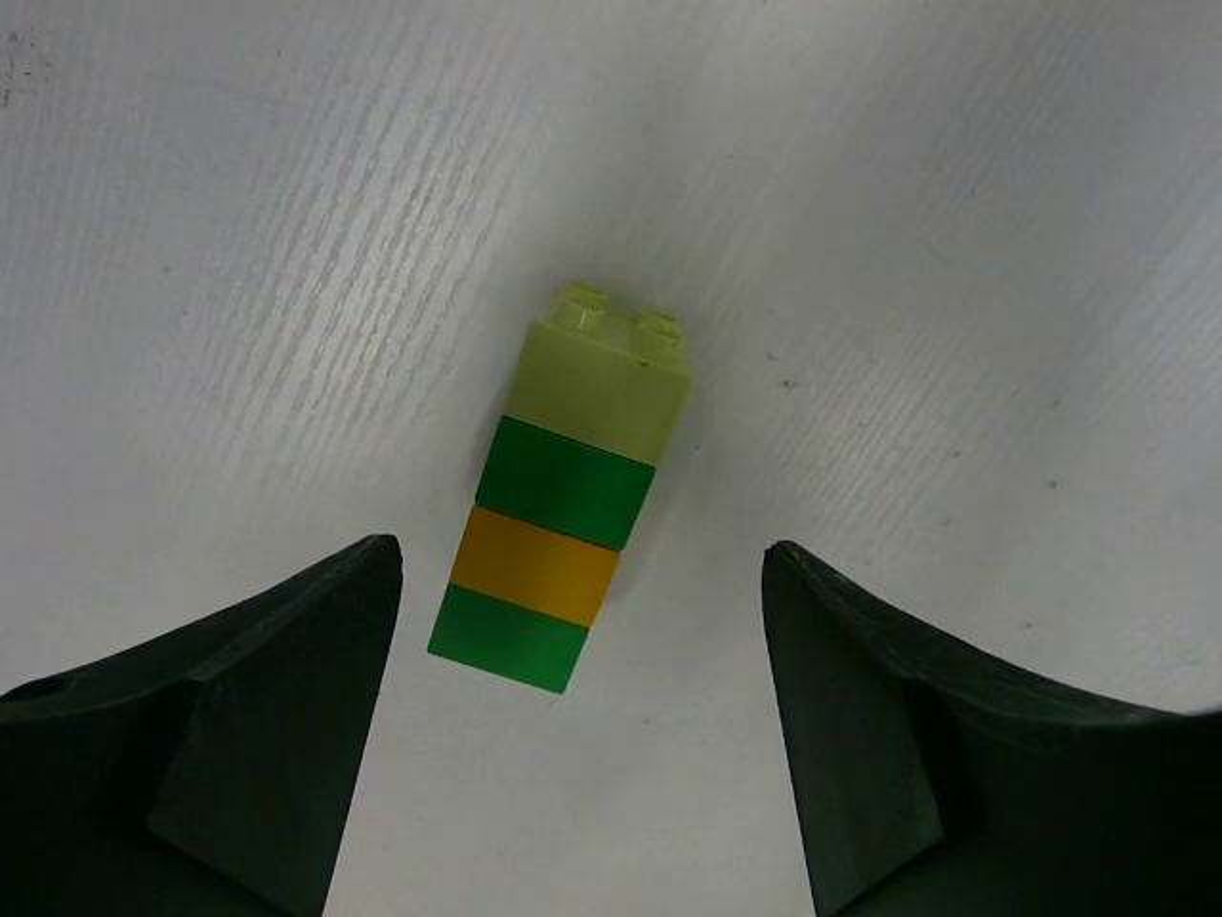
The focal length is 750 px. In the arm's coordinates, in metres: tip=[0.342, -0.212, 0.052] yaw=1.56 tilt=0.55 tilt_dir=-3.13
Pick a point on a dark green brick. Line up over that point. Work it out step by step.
Dark green brick: pixel (545, 478)
Where the gripper would land: (575, 554)
Offset right in the image ≈ -0.005 m
Offset up in the image ≈ 0.017 m
Image right, in the arm's axes = (cos(yaw), sin(yaw)) = (cos(1.56), sin(1.56)) = (0.011, 1.000)
Image up, in the arm's axes = (-sin(yaw), cos(yaw)) = (-1.000, 0.011)
Move = offset right × image right + offset up × image up = -0.005 × (0.011, 1.000) + 0.017 × (-1.000, 0.011) = (-0.017, -0.005) m
Goal = tip + move = (0.342, -0.212) + (-0.017, -0.005) = (0.325, -0.217) m
Length of the move = √((-0.017)² + (-0.005)²) = 0.018 m
Lined up to begin with (within 0.02 m)? 0.018 < 0.02, so yes
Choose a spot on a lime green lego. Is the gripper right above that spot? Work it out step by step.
Lime green lego: pixel (604, 373)
Where the gripper would land: (575, 554)
Offset right in the image ≈ 0.006 m
Offset up in the image ≈ 0.037 m
Image right, in the arm's axes = (cos(yaw), sin(yaw)) = (cos(1.56), sin(1.56)) = (0.011, 1.000)
Image up, in the arm's axes = (-sin(yaw), cos(yaw)) = (-1.000, 0.011)
Move = offset right × image right + offset up × image up = 0.006 × (0.011, 1.000) + 0.037 × (-1.000, 0.011) = (-0.037, 0.006) m
Goal = tip + move = (0.342, -0.212) + (-0.037, 0.006) = (0.305, -0.206) m
Length of the move = √((-0.037)² + 0.006²) = 0.037 m
Lined up (within 0.02 m)? 0.037 ≥ 0.02, so no
